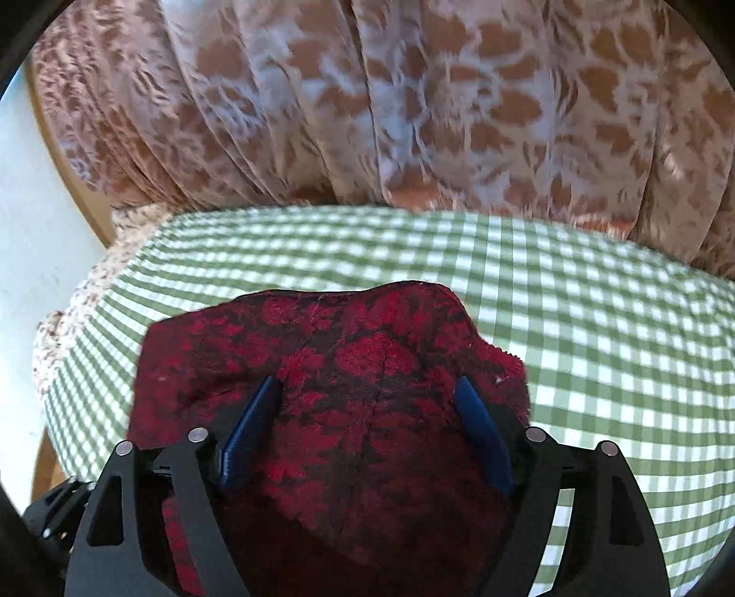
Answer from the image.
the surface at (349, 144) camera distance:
308 millimetres
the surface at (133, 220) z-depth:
599 millimetres
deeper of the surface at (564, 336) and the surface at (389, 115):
The surface at (389, 115)
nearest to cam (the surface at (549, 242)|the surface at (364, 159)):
The surface at (549, 242)
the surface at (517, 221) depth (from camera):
296 millimetres
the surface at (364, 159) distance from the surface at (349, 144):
29 millimetres
